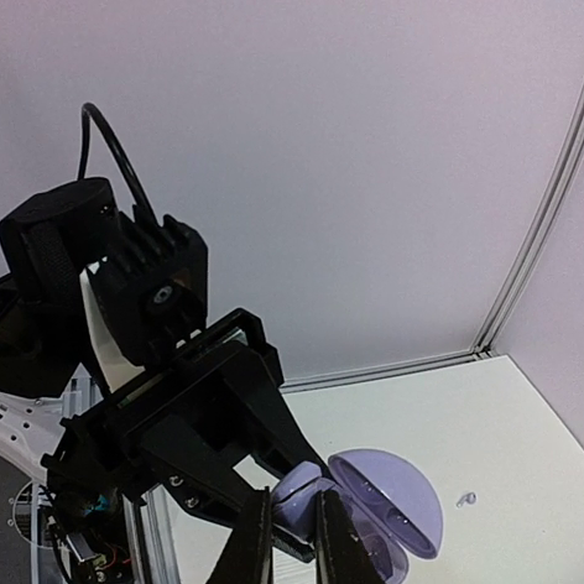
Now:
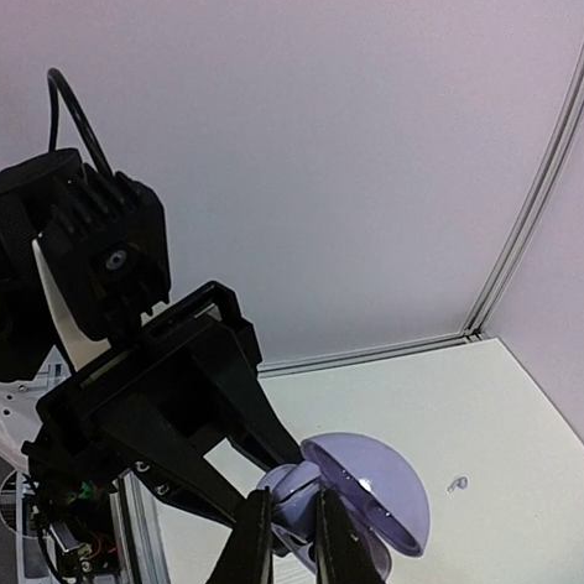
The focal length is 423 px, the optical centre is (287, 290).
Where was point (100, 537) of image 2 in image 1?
[115, 548]
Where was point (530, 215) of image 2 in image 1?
[539, 233]
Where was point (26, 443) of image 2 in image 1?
[45, 456]
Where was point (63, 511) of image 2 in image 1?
[79, 522]
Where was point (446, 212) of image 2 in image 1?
[456, 230]
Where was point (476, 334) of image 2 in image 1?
[486, 351]
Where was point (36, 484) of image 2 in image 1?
[53, 495]
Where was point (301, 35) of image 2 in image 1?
[314, 58]
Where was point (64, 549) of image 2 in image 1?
[80, 559]
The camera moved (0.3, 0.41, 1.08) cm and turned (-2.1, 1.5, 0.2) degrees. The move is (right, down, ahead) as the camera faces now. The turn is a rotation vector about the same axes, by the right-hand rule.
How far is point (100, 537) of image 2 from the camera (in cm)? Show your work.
Match in image 1: (115, 548)
Lens distortion: too large to triangulate
Depth ~ 37.2 cm
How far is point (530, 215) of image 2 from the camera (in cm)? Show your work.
Match in image 1: (539, 233)
Lens distortion: too large to triangulate
Depth ~ 68.5 cm
